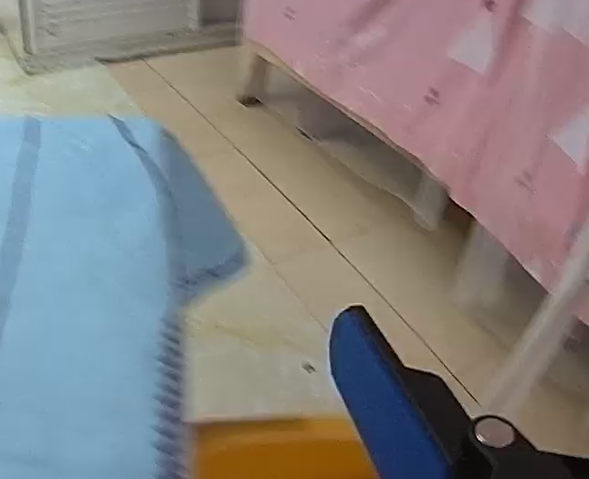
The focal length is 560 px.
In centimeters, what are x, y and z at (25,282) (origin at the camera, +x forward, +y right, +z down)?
(22.7, -11.7, 2.1)

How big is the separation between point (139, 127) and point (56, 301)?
153mm

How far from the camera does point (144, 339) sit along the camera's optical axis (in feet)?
0.716

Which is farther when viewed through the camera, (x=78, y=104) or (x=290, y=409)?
(x=78, y=104)

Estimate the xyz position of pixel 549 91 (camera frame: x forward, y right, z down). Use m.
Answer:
(1.093, 0.567, -0.286)

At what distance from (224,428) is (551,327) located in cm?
31.7

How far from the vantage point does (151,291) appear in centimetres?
24.0

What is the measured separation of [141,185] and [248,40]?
5.484 ft

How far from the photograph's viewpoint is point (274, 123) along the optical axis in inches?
75.45

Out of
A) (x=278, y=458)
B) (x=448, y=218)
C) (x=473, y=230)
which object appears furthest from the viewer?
(x=448, y=218)

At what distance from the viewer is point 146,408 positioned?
195mm

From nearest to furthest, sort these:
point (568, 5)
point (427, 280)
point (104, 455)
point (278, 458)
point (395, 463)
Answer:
point (395, 463), point (104, 455), point (278, 458), point (568, 5), point (427, 280)

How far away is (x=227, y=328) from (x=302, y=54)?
0.880 m

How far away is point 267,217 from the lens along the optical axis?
1523 mm

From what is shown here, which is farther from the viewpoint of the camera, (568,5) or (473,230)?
(473,230)

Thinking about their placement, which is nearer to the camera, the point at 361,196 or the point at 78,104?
the point at 361,196

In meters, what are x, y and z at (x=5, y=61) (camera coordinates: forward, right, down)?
(2.053, -1.202, -0.751)

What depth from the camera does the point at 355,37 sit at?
1.478 meters

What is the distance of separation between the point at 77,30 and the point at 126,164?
2.019 meters

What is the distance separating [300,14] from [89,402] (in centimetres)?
159.8

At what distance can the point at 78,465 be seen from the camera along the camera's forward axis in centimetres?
16.9

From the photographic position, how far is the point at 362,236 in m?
1.523

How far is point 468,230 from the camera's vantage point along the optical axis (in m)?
1.604
